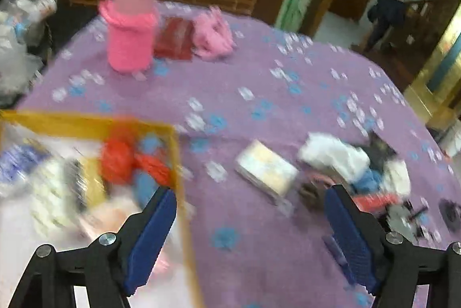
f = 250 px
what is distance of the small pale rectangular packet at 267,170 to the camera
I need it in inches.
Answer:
11.5 inches.
